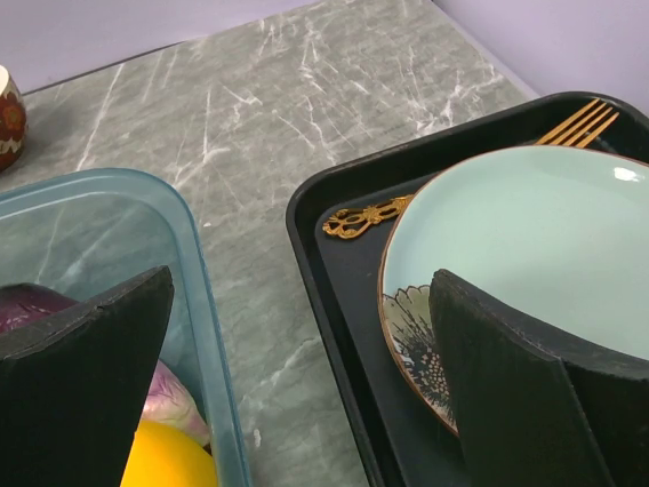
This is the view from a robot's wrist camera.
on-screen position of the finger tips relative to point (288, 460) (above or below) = above
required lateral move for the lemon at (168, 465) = left
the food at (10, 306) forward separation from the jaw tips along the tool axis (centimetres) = 4
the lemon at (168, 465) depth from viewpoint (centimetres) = 18
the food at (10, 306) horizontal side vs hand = left
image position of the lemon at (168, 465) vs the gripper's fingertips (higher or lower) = lower
